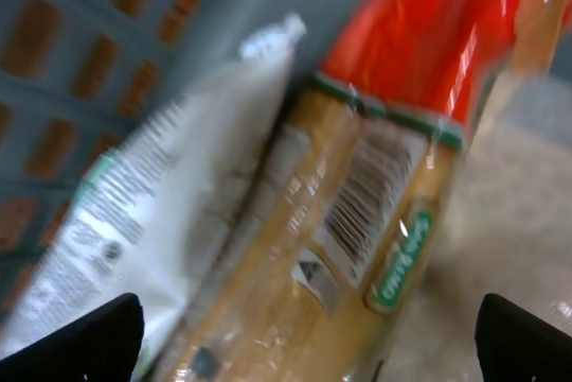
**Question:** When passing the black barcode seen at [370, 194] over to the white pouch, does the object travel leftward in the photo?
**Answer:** yes

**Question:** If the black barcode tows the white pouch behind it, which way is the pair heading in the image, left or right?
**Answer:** right

